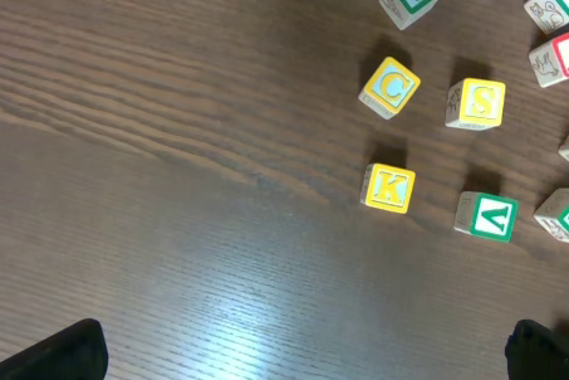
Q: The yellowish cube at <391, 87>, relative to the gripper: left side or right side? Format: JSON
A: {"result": "right"}
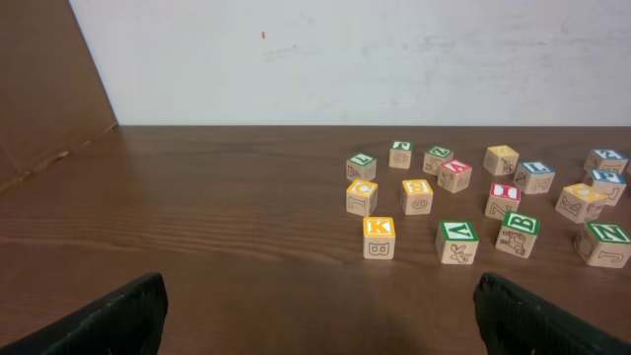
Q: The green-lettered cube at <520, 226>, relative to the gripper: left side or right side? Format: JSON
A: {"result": "right"}
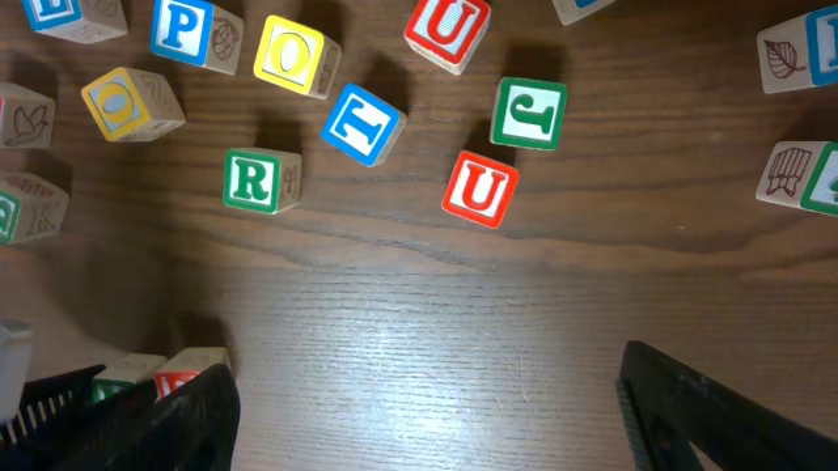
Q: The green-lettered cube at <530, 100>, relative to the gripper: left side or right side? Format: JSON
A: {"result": "right"}
